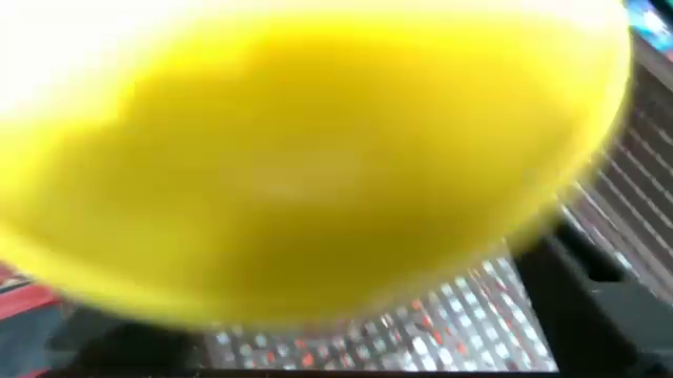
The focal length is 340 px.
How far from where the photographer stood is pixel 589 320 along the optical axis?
0.075 meters

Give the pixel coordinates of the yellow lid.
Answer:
[314, 158]

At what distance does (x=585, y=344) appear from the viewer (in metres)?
0.077

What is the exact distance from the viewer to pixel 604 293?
0.074 m

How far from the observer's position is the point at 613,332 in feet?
0.223

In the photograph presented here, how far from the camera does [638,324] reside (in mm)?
68
